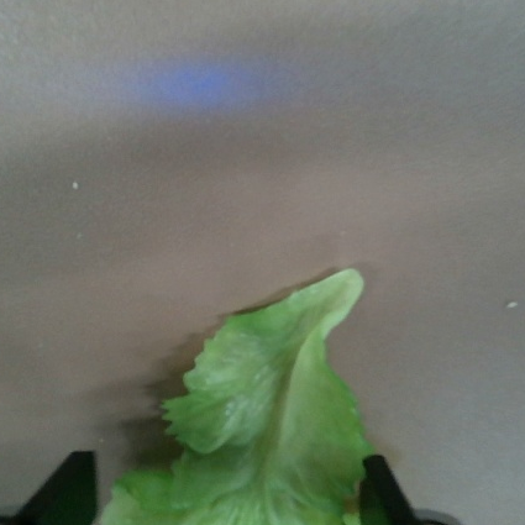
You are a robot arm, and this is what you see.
Q: Compute the up-down displacement of the ruffled green lettuce leaf seen at [261, 463] from the gripper's pointing axis in the end effector's frame. (Unit: cm)
A: up by 0.6
Q: how far left or right do the fingers have to go to be in line with the ruffled green lettuce leaf seen at [261, 463]
(Unit: cm)
A: right by 1.0
